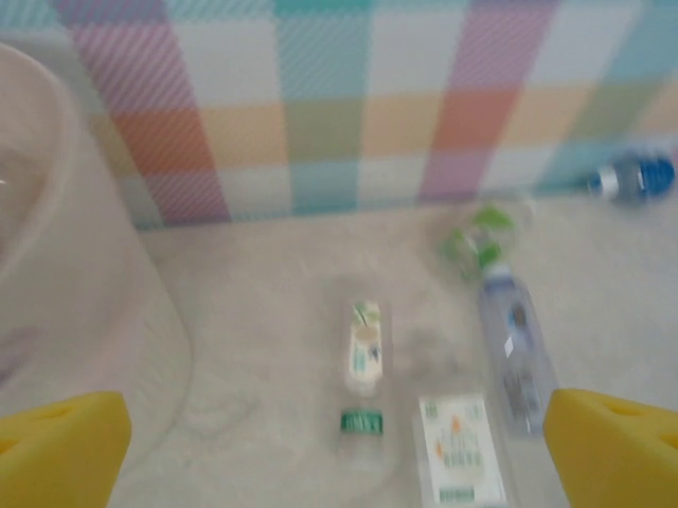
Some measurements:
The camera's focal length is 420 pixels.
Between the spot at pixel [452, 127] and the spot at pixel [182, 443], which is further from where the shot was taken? spot at pixel [452, 127]
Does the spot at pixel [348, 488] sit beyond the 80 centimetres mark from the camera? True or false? false
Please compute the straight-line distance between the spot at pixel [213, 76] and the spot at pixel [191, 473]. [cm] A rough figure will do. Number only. 38
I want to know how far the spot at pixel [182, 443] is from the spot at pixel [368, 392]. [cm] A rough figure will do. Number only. 19
